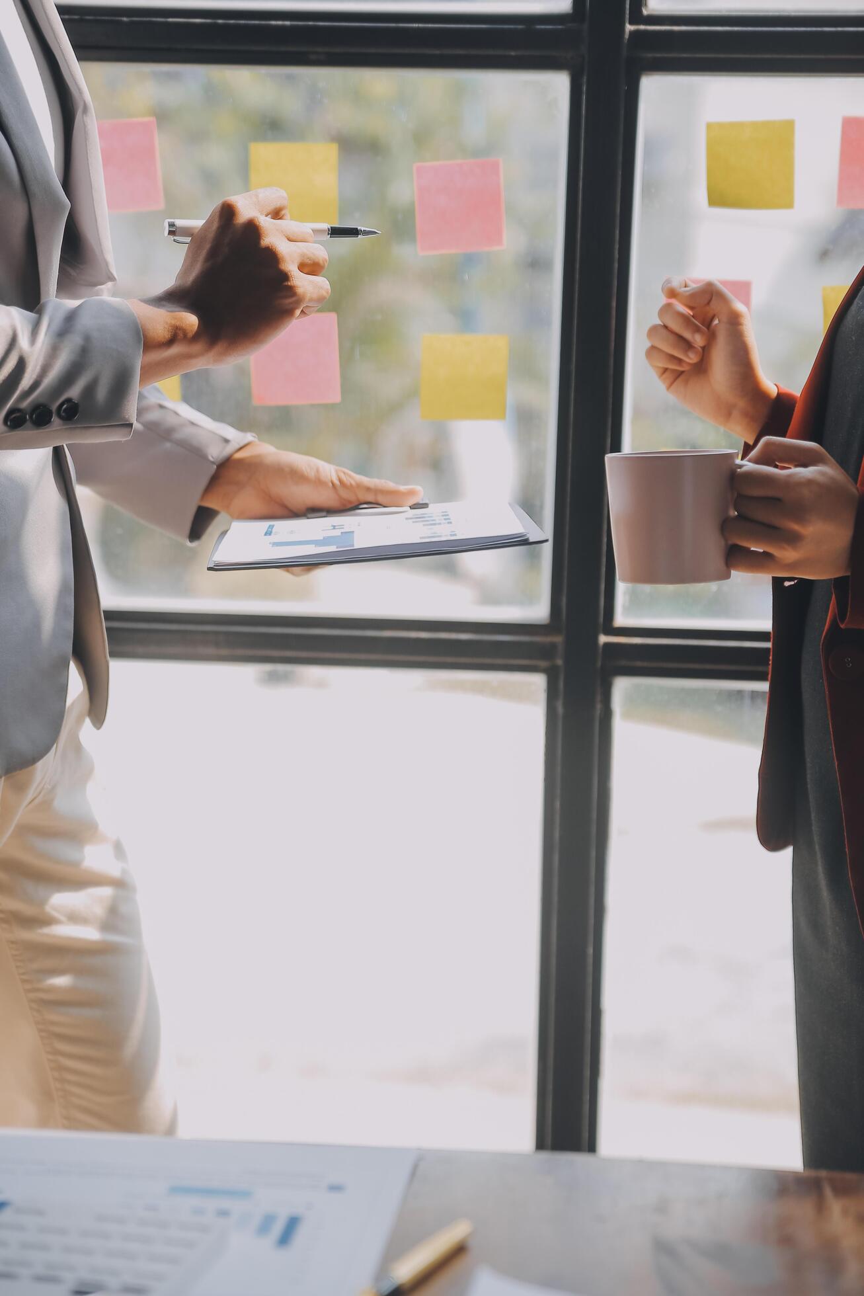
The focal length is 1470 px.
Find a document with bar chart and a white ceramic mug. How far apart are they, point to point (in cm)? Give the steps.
Document with bar chart: pixel (373, 534), depth ≈ 101.0 cm
White ceramic mug: pixel (670, 515), depth ≈ 92.3 cm
Gap in the image plane ≈ 18.9 cm
Depth gap = 101.0 - 92.3 = 8.7 cm
Straight-line distance = √(gap in the image plane² + depth gap²) = √(18.9² + 8.7²) = 20.8 cm
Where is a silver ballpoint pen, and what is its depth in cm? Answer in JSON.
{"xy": [316, 229], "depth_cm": 107.0}
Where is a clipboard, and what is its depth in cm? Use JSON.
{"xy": [386, 549], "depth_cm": 94.6}
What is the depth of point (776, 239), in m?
1.283
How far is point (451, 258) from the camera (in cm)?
131.0
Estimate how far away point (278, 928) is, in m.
1.450
